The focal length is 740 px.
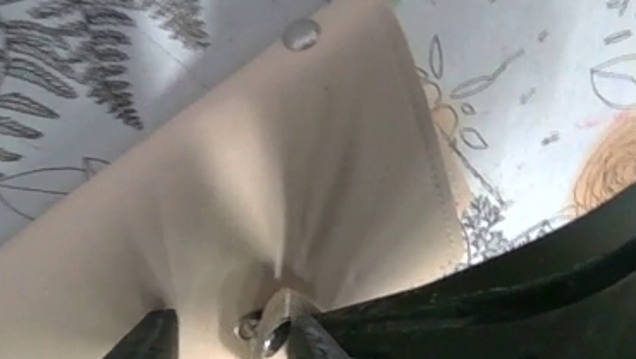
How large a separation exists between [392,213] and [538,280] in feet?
0.172

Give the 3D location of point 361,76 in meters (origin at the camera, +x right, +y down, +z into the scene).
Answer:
(0.008, -0.019, 0.140)

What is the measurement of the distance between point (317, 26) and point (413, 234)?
2.13 inches

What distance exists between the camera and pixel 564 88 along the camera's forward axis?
18.9 centimetres

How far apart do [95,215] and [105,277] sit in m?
0.012

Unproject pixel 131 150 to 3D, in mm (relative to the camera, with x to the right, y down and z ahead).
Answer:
(-35, -5, 136)

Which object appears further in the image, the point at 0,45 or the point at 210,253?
the point at 210,253

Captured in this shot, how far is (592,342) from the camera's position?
88mm

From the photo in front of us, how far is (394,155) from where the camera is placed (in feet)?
0.496

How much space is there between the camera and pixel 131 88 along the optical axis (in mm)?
133

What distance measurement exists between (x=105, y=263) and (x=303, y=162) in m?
0.042

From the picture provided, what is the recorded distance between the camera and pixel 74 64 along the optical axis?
4.94 inches

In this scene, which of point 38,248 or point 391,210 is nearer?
point 38,248

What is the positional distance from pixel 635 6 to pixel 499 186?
0.052 metres

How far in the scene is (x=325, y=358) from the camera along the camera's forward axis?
11.3 cm

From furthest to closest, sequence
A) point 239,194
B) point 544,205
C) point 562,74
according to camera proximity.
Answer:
1. point 544,205
2. point 562,74
3. point 239,194

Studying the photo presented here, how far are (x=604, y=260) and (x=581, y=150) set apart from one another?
111 millimetres

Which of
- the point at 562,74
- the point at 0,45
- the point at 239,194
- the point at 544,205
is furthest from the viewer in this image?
the point at 544,205

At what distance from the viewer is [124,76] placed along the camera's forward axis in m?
0.131

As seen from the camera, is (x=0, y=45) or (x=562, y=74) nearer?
(x=0, y=45)

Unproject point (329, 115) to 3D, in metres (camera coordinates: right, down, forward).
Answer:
(0.002, -0.012, 0.140)

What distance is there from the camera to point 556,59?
0.183 meters

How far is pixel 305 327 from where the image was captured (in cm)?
13.1
